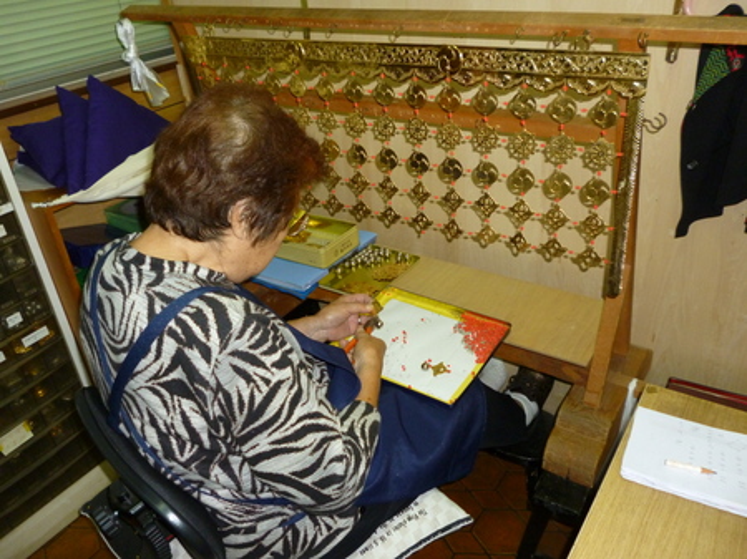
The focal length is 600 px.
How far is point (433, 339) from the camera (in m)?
1.272
